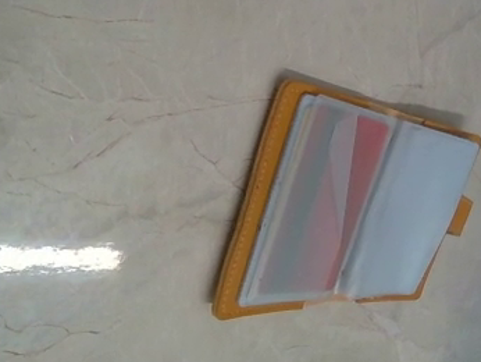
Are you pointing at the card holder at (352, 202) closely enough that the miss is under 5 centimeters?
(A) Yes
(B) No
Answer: B
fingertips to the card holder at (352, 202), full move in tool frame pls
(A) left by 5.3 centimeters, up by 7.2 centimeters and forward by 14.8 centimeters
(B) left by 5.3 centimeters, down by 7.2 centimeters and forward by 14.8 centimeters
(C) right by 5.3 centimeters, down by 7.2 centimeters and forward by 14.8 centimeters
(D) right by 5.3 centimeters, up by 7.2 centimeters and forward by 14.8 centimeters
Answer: C
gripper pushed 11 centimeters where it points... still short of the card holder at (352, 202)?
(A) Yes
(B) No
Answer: A
